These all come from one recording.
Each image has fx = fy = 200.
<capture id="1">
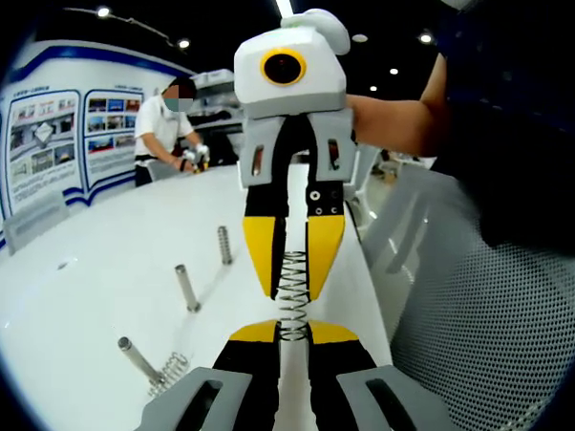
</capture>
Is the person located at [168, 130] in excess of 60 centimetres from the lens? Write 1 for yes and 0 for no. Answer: 1
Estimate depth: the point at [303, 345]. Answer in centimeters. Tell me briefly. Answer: 16 centimetres, roughly.
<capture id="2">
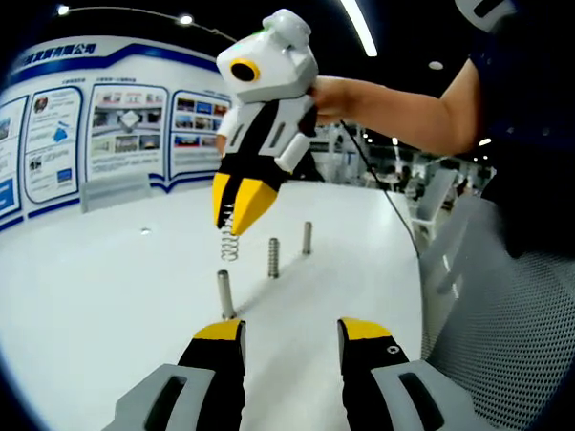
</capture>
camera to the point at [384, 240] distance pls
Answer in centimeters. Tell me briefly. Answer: Estimated at 45 centimetres.
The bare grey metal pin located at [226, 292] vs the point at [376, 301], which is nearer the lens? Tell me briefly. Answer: The closer one is the bare grey metal pin located at [226, 292].
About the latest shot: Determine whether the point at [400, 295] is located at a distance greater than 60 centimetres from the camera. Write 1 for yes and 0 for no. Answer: 0
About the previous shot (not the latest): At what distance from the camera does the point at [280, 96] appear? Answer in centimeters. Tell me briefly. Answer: About 12 centimetres from the camera.
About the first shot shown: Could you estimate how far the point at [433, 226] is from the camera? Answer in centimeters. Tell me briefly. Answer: Somewhere near 21 centimetres.
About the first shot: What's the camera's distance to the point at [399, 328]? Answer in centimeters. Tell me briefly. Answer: 18 centimetres.
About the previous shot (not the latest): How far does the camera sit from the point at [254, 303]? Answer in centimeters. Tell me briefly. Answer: Maybe 22 centimetres.
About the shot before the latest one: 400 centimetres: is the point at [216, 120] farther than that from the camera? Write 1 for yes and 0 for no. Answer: 0
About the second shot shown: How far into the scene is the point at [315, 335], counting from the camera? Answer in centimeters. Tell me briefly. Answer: Roughly 18 centimetres.
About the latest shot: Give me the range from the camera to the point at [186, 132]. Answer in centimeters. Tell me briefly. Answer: 204 centimetres or so.
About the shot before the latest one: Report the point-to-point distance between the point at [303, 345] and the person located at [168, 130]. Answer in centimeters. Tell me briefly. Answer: Around 154 centimetres.
